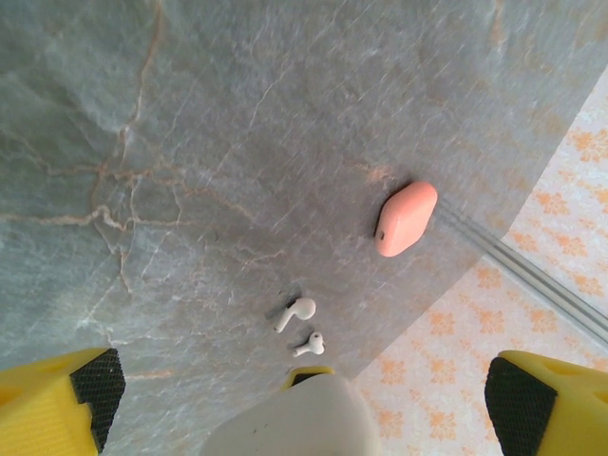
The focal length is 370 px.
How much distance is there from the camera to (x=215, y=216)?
0.508ft

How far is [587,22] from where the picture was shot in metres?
0.283

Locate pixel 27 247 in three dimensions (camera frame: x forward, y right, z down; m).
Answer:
(0.110, -0.081, 0.006)

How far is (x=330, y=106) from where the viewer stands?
157 mm

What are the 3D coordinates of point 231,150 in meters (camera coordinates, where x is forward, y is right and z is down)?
(0.137, -0.025, -0.029)

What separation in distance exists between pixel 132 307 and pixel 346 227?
0.137 meters

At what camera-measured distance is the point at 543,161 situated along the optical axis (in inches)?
20.66

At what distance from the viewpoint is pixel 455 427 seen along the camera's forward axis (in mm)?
675

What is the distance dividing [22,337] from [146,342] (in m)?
0.058

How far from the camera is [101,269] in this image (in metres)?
0.134

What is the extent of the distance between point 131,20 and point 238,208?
8.4cm

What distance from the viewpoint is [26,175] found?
9.7 centimetres

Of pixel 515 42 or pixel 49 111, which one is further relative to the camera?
pixel 515 42

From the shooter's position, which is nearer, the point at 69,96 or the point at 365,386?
the point at 69,96

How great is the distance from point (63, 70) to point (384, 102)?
0.135 meters

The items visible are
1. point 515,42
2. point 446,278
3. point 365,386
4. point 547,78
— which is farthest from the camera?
point 365,386

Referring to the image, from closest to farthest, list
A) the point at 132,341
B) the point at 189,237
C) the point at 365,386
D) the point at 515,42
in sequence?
the point at 189,237 → the point at 132,341 → the point at 515,42 → the point at 365,386

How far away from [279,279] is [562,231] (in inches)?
23.90

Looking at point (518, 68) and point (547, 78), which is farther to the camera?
point (547, 78)

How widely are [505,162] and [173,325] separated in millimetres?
373

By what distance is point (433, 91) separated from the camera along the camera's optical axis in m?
0.203

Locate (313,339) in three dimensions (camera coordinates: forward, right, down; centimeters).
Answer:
(33.7, 1.2, 10.0)

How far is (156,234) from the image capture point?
14.0 centimetres
